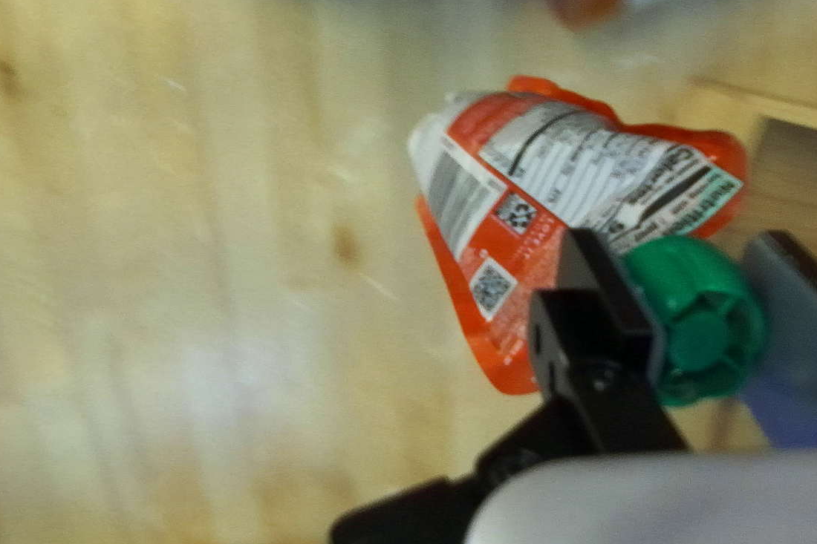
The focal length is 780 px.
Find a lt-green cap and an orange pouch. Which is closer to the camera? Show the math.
Lt-green cap: pixel (693, 286), depth: about 14.2 cm
Orange pouch: pixel (535, 166), depth: about 19.8 cm
Compare the depths: 14.2 < 19.8
Closer: lt-green cap
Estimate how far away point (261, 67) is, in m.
0.36
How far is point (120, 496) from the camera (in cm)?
43.6
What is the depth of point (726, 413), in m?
0.47
